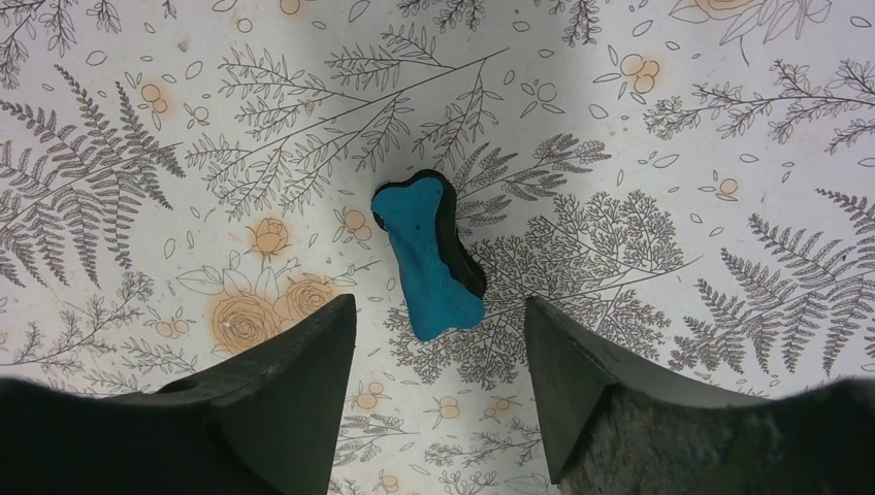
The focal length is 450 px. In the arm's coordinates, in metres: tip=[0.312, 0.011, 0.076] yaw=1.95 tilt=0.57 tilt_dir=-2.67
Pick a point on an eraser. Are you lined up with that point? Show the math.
Eraser: at (428, 258)
Going straight down, the gripper lands at: (447, 254)
Gap right in the picture ≈ -0.009 m
Gap up in the picture ≈ -0.001 m
Picture right, in the arm's axes = (cos(yaw), sin(yaw)) = (cos(1.95), sin(1.95)) = (-0.370, 0.929)
Picture up, in the arm's axes = (-sin(yaw), cos(yaw)) = (-0.929, -0.370)
Move = gap right × picture right + gap up × picture up = -0.009 × (-0.370, 0.929) + (-0.001) × (-0.929, -0.370) = (0.004, -0.008) m
Target = tip + move = (0.312, 0.011) + (0.004, -0.008) = (0.316, 0.003) m
Length of the move = √(0.004² + (-0.008)²) = 0.009 m
Lined up (within 0.02 m)? 0.009 < 0.02, so yes
